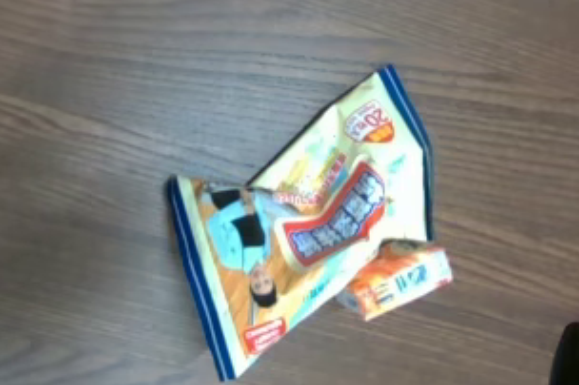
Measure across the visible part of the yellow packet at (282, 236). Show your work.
Physical size ≈ 19.8 cm
Edge pixels: (191, 285), (432, 158)
Size in pixels = √((432 - 191)² + (285 - 158)²) = 272 px
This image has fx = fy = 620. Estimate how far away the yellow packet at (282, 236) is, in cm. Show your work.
Depth = focal length × physical size / size in pixels = 620 × 19.8 / 272 = 45.1 cm
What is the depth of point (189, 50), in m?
0.46
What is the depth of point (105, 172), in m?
0.45
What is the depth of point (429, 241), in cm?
43.8
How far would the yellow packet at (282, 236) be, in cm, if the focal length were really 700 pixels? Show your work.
Depth = focal length × physical size / size in pixels = 700 × 19.8 / 272 = 51.0 cm
